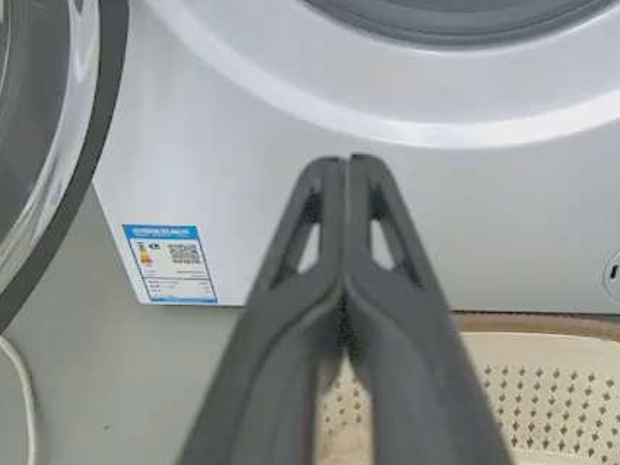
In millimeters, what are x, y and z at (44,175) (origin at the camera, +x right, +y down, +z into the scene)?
(-121, -27, 333)

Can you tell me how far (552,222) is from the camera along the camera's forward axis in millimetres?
575

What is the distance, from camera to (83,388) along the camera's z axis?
70.1cm

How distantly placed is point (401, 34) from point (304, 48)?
72 mm

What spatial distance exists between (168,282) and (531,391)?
341 mm

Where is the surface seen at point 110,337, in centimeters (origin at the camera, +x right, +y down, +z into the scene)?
(-19.6, 10.1, 73.7)

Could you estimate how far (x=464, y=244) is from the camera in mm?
605

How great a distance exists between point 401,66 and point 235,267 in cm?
25.6

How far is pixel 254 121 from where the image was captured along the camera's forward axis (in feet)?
1.769

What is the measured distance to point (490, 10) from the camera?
1.542 ft

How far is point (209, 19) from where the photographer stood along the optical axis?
50.0cm

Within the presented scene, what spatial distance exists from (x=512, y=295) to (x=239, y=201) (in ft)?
0.850

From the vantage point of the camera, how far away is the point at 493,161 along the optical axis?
536mm

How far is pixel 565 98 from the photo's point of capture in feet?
1.652

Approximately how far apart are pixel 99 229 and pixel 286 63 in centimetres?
41.0

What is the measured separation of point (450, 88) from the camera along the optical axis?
512 millimetres

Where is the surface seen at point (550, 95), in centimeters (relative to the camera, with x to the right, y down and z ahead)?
(17.6, -10.0, 50.4)

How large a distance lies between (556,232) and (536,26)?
0.614ft
